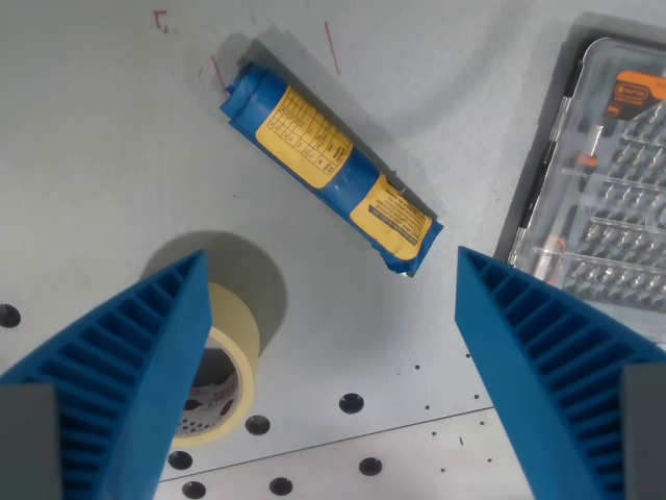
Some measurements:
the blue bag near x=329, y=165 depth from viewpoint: 35 cm
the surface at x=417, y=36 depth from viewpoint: 35 cm
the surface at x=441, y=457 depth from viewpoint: 47 cm
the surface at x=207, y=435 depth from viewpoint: 39 cm
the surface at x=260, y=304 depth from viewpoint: 42 cm
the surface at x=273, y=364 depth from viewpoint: 43 cm
